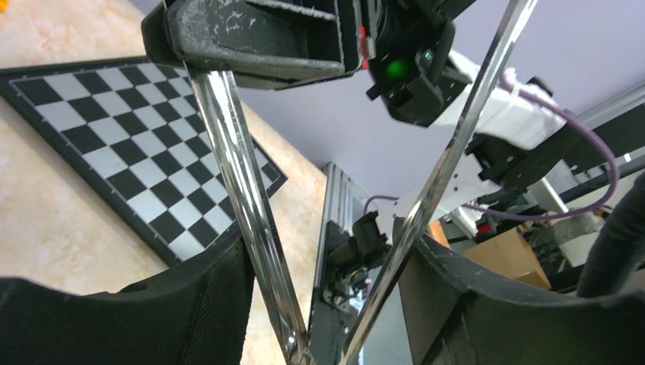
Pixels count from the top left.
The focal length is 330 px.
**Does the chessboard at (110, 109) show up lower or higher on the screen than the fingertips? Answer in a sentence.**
The chessboard at (110, 109) is higher in the picture.

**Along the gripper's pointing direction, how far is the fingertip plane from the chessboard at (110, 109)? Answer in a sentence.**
The forward offset of the chessboard at (110, 109) from the gripper's fingertips along the gripper's axis is 27.6 cm.

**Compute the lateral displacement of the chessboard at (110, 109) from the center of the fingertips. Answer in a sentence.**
For the fingers to line up with the chessboard at (110, 109), the hand should shift 29.4 cm to the left.

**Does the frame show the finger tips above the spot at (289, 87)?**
No.

